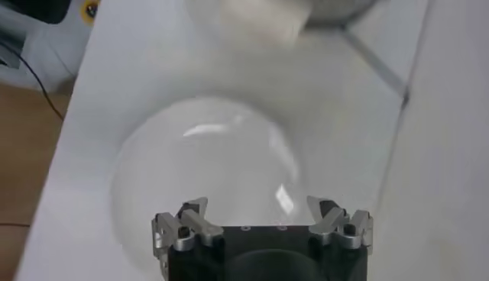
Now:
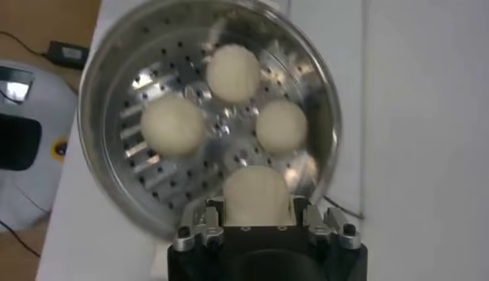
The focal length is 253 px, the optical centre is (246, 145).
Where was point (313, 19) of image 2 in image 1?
out of view
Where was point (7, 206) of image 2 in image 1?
[36, 58]
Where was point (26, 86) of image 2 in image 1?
out of view
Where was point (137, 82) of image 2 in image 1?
out of view
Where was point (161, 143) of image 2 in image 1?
out of view
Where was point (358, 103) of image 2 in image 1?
out of view
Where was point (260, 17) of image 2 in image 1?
out of view
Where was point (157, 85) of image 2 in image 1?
out of view
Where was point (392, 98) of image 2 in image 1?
out of view
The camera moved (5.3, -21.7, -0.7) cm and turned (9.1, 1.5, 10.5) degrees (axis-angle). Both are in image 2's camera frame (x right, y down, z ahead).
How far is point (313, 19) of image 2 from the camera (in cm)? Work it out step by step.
In image 1: out of view, so can't triangulate
Estimated depth ≈ 60.6 cm
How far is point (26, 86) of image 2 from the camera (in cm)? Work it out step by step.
In image 1: out of view, so can't triangulate
Estimated depth ≈ 86.9 cm
